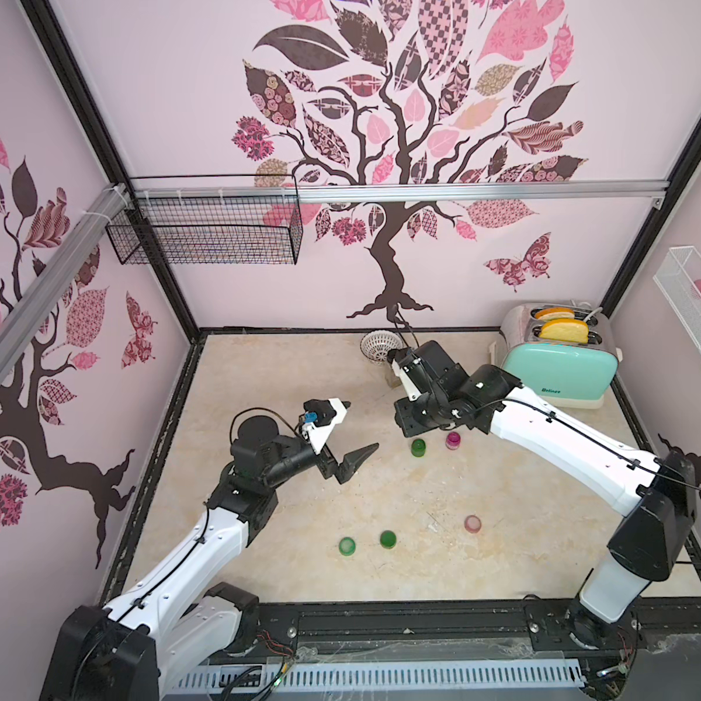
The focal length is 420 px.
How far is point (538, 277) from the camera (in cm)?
115.1
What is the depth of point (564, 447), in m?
0.493
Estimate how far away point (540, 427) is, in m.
0.507
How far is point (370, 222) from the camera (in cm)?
102.5
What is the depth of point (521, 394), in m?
0.540
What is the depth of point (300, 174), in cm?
93.1
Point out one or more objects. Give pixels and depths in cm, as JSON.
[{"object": "orange toast slice back", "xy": [549, 313], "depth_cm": 98.7}, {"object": "mint green Belinee toaster", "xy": [564, 354], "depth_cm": 97.0}, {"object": "pink paint jar lid", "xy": [472, 524], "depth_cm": 87.7}, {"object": "yellow toast slice front", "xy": [571, 330], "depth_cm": 95.3}]
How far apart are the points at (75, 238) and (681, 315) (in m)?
1.185
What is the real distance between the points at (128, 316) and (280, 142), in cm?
51.4
